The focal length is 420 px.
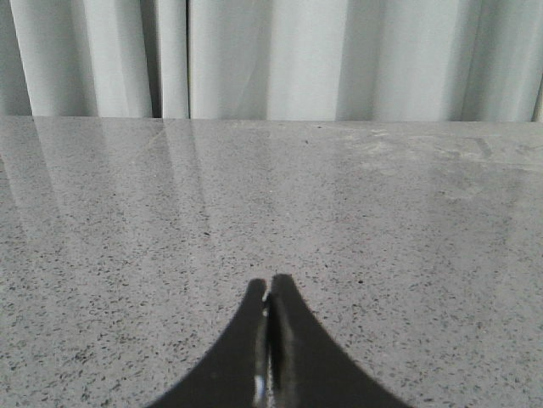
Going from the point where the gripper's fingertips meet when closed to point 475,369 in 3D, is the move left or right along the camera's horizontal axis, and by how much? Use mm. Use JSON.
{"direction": "right", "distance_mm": 99}

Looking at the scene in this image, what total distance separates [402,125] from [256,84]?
0.769ft

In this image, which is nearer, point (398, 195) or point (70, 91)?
point (398, 195)

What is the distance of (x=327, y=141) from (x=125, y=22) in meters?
0.34

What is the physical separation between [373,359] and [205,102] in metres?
0.52

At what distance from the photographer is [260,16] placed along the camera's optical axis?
24.54 inches

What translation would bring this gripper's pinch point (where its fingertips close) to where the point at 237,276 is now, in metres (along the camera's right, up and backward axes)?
(-0.024, -0.023, -0.160)

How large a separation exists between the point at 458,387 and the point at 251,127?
47.4 cm

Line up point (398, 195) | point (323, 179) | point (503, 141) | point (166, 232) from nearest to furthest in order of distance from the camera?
1. point (166, 232)
2. point (398, 195)
3. point (323, 179)
4. point (503, 141)

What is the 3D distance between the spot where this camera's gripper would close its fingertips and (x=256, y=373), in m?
0.05

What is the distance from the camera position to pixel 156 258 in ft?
0.97

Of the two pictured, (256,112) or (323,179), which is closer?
(323,179)

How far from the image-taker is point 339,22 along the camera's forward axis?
59.4 centimetres

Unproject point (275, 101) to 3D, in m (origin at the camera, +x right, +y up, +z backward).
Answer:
(0.011, 0.149, -0.676)

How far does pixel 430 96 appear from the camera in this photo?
64.7cm

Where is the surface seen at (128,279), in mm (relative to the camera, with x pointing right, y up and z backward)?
(-92, -56, -275)

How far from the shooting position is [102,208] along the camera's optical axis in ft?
1.22

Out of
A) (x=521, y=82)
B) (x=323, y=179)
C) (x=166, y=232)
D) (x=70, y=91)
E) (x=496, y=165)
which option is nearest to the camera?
(x=166, y=232)

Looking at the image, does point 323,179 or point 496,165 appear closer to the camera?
point 323,179

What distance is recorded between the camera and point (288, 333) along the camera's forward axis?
0.08 metres

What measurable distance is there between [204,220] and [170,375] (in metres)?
0.16

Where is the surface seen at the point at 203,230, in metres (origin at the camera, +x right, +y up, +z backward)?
(-0.052, -0.029, -0.334)

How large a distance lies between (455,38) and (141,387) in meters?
0.61

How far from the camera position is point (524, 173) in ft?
1.46

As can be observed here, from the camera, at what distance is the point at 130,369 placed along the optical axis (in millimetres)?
208

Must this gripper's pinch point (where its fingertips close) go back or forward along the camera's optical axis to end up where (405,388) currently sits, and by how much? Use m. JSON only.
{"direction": "forward", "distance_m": 0.081}

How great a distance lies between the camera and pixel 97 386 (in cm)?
19.8
